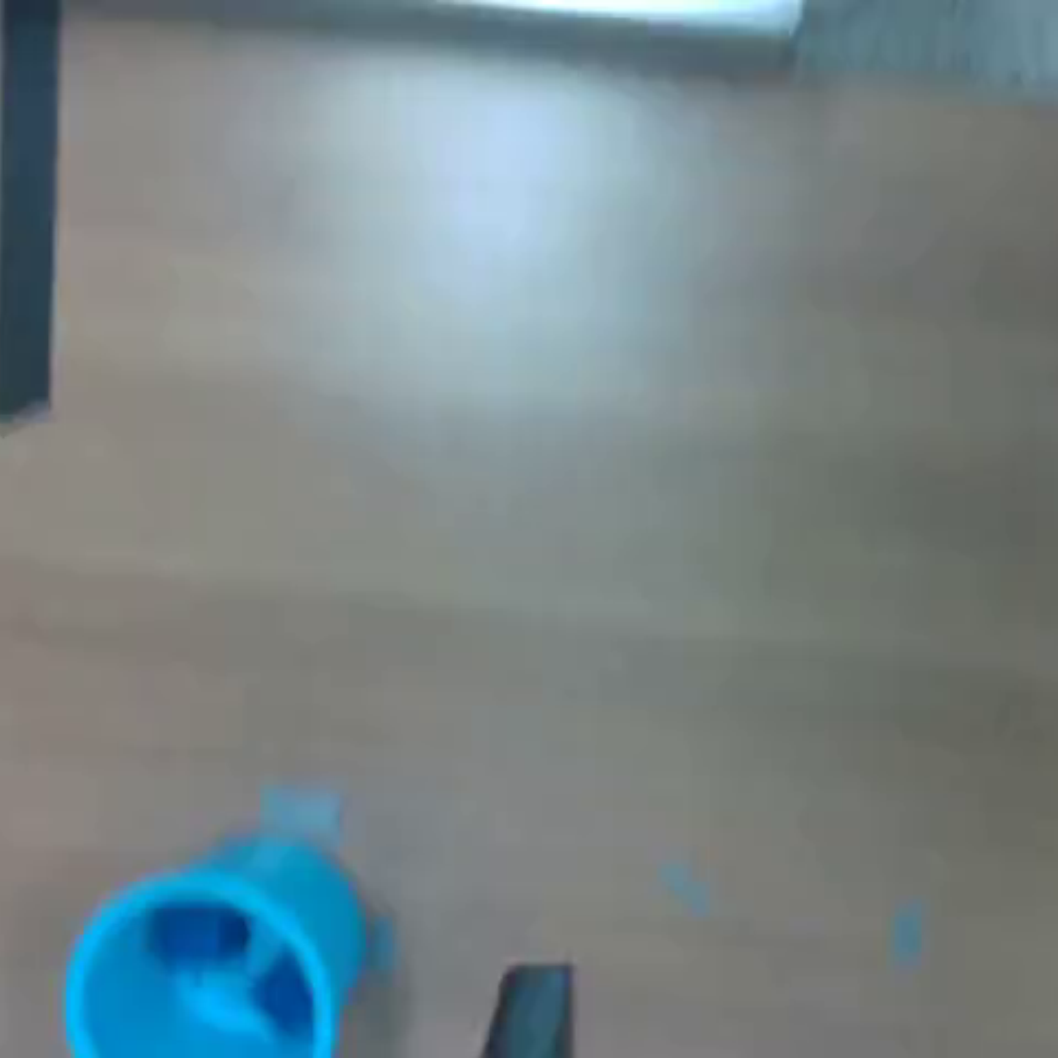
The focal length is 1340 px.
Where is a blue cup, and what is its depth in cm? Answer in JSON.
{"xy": [230, 957], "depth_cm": 55.6}
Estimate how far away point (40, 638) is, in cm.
55.2
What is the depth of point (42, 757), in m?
0.56
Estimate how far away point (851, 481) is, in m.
0.53
